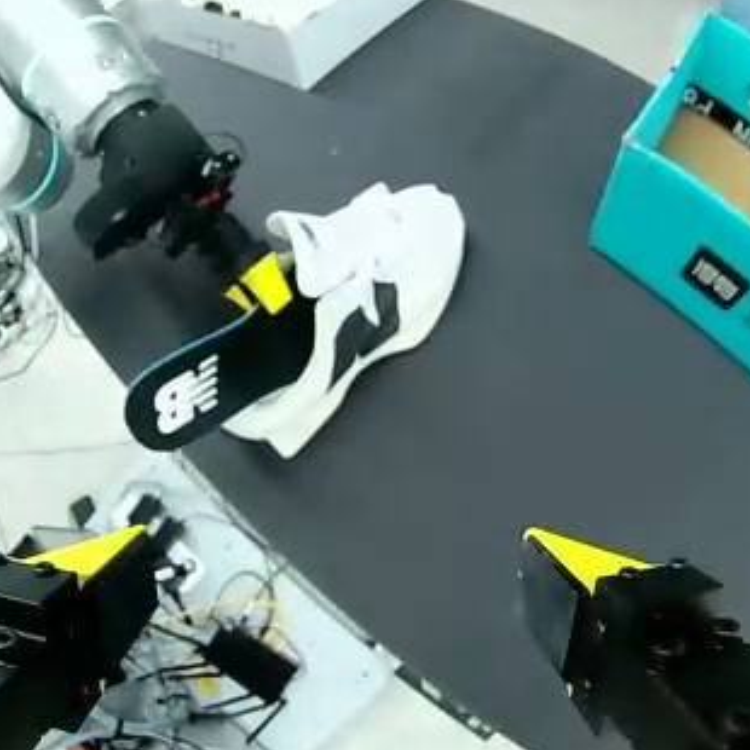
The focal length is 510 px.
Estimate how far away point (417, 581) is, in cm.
40.0
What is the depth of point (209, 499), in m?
1.145
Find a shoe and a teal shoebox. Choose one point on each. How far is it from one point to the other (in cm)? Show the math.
Shoe: pixel (376, 264), depth ~ 41.0 cm
Teal shoebox: pixel (714, 197), depth ~ 28.9 cm
Gap across the image ~ 25.0 cm
Depth gap = 41.0 - 28.9 = 12.1 cm
Straight-line distance = sqrt(gap across the image**2 + depth gap**2) = sqrt(25.0**2 + 12.1**2) = 27.8 cm
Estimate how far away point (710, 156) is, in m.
0.457
